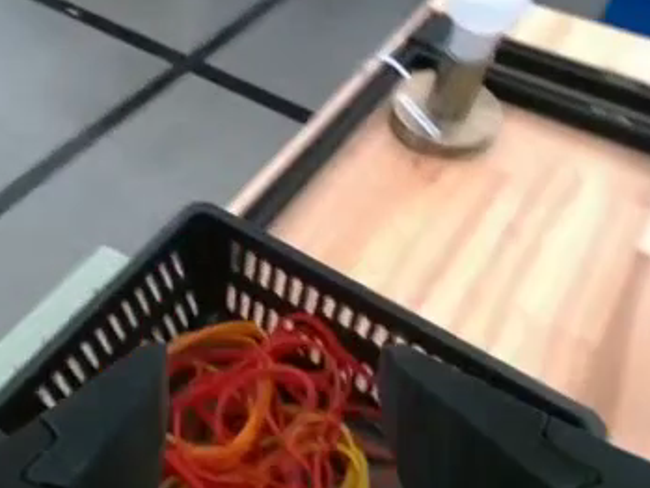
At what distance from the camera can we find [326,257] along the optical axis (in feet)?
1.58

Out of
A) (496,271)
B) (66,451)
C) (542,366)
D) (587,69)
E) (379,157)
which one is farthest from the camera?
(587,69)

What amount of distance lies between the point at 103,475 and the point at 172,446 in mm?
151

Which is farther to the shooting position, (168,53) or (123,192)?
(168,53)

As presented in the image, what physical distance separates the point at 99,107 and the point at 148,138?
0.763ft

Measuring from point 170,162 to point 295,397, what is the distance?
159.5 centimetres

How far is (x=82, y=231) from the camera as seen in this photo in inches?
60.28

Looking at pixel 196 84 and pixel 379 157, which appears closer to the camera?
pixel 379 157

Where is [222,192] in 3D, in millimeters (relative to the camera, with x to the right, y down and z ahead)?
(-289, -143, 1668)

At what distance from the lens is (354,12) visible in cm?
230.5

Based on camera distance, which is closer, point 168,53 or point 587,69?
point 587,69

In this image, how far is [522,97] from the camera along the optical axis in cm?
61.6

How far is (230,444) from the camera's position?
208 millimetres

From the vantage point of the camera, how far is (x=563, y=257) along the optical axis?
0.50 meters

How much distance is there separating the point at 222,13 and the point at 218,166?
0.82 meters

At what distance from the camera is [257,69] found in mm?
2042

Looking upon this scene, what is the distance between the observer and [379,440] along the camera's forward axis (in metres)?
0.23

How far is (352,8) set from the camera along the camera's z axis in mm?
2323

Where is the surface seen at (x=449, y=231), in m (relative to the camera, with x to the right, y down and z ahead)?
(0.097, -0.009, 0.511)

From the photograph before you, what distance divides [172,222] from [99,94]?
73.87 inches

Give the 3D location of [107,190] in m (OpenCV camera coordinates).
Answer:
(-0.614, -0.151, 1.633)

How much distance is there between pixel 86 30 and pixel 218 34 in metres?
0.49

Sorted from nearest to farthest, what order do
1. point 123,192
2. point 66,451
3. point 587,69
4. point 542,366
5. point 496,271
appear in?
point 66,451
point 542,366
point 496,271
point 587,69
point 123,192
